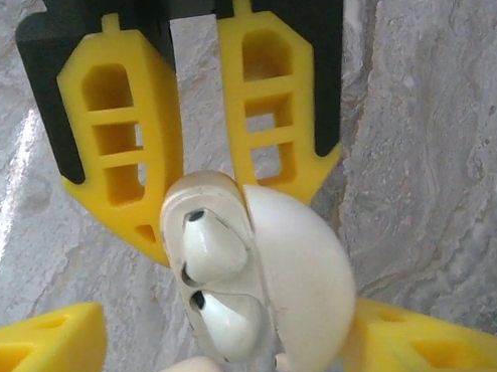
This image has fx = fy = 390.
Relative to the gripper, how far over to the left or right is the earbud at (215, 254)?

1mm to the left.

